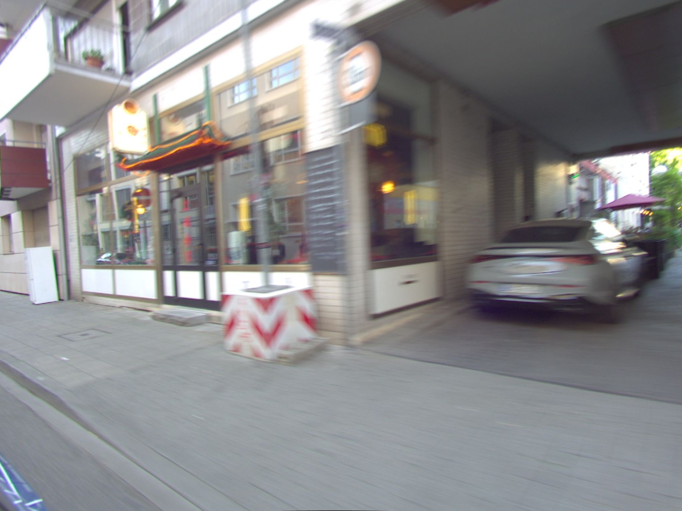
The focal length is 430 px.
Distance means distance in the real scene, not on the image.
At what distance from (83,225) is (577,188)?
52.6 ft

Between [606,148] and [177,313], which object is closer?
[177,313]

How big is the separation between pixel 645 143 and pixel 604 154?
1261 mm

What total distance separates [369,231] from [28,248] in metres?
13.6

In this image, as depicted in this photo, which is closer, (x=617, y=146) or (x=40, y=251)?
(x=40, y=251)

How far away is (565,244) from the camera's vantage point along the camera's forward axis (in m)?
5.48

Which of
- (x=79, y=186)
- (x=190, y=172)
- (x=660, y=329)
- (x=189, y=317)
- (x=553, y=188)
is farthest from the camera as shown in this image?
(x=553, y=188)

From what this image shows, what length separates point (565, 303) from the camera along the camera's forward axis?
203 inches

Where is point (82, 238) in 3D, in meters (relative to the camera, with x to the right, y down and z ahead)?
(-6.74, -0.43, 11.04)

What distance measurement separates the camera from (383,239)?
582 centimetres

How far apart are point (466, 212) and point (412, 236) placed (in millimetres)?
1351

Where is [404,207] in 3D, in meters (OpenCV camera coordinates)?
(1.09, -0.81, 7.31)

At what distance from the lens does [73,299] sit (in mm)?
11398

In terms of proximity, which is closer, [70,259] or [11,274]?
[70,259]

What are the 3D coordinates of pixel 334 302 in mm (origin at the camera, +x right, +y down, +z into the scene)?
(-81, 580, 5363)

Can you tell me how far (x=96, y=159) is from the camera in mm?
10711

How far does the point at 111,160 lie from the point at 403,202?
23.3ft

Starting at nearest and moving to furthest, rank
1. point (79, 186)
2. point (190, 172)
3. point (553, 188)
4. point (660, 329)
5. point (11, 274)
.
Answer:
1. point (660, 329)
2. point (190, 172)
3. point (79, 186)
4. point (553, 188)
5. point (11, 274)

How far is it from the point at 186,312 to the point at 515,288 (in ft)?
17.7

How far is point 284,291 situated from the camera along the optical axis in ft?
16.8

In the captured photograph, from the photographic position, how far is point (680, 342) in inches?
181

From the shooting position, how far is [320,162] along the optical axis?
17.3 feet

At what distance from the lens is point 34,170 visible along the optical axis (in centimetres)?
1134
